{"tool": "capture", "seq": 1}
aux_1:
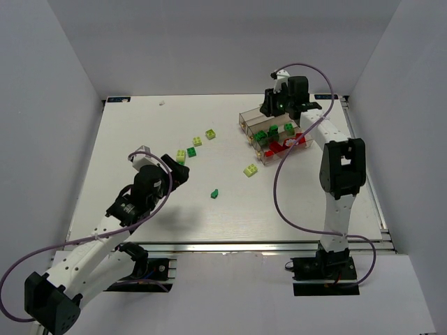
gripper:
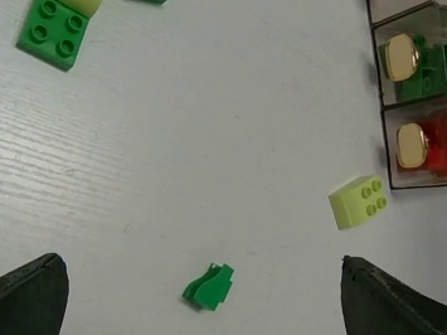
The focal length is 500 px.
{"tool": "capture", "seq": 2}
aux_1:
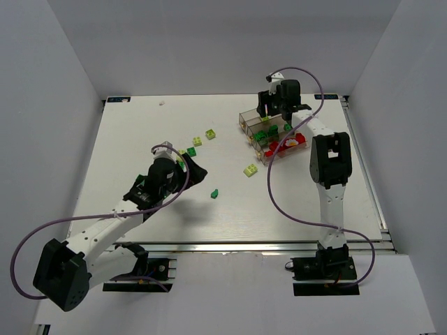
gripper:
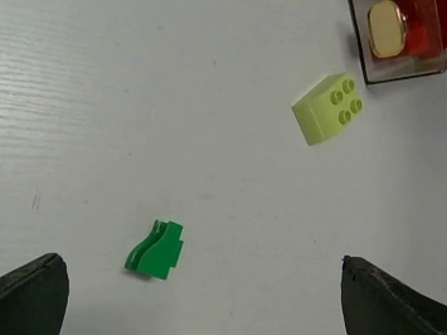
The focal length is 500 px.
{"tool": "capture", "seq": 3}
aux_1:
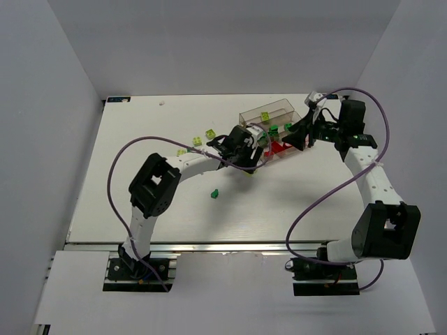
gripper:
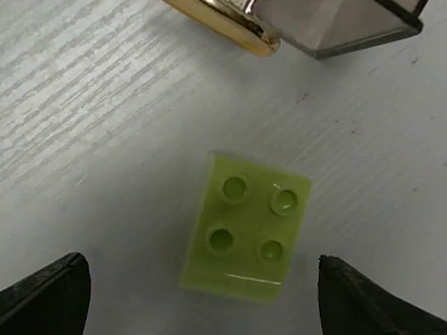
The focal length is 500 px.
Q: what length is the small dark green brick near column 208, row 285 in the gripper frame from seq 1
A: 3.6 cm
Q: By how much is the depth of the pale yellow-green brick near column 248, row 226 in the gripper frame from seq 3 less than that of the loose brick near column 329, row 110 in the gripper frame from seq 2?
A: 19.3 cm
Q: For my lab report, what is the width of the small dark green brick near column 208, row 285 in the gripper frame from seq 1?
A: 2.3 cm
